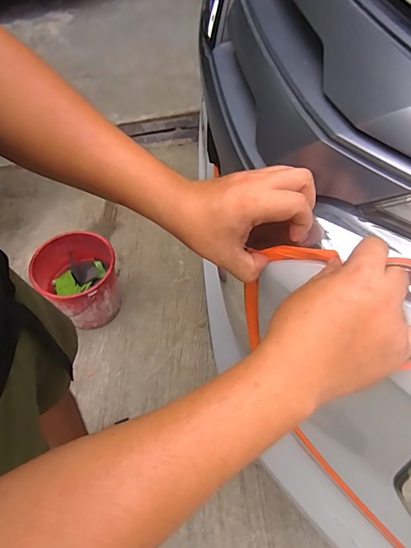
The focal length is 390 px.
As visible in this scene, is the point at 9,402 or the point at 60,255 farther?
the point at 60,255

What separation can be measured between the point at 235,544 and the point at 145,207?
1.023m

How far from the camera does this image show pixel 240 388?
0.246m

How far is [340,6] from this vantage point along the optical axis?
42.3 centimetres

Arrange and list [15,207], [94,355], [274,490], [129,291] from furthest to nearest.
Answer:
[15,207]
[129,291]
[94,355]
[274,490]

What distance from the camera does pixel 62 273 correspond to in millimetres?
1387

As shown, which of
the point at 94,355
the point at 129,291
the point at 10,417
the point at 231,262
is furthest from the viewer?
the point at 129,291

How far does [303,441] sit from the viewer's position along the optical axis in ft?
1.747

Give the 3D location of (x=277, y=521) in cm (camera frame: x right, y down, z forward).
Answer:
(20.0, 69.4, 104.0)

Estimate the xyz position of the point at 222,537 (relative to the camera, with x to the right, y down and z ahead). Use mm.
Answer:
(45, 721, 1015)

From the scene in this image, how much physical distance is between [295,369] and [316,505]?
43.5 centimetres

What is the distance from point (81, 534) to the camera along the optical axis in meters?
0.195

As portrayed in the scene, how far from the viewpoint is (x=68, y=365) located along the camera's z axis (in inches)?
26.44

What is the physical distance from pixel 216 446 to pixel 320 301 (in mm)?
118

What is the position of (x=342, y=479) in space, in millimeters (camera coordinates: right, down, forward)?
(179, 270, 490)

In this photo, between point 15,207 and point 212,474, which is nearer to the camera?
point 212,474

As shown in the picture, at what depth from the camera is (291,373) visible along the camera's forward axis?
25.2 cm

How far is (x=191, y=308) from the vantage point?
1482mm

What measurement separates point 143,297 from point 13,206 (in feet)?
2.762

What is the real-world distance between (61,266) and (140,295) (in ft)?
0.957

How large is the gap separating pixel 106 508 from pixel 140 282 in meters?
1.373

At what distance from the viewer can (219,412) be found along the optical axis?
0.783 ft
